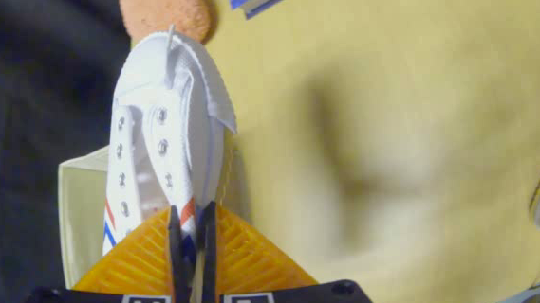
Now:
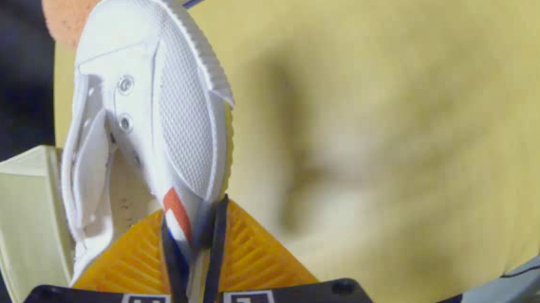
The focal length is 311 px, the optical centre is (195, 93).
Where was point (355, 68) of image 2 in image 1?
[436, 70]
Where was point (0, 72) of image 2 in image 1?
[76, 70]
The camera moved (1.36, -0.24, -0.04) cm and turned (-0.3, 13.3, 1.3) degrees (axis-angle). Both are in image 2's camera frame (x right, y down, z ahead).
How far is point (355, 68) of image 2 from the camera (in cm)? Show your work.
In image 1: (436, 70)
Lens distortion: too large to triangulate
Estimated depth ≈ 29.9 cm
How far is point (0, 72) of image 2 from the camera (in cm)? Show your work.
In image 1: (76, 70)
Lens distortion: too large to triangulate
Estimated depth ≈ 64.4 cm
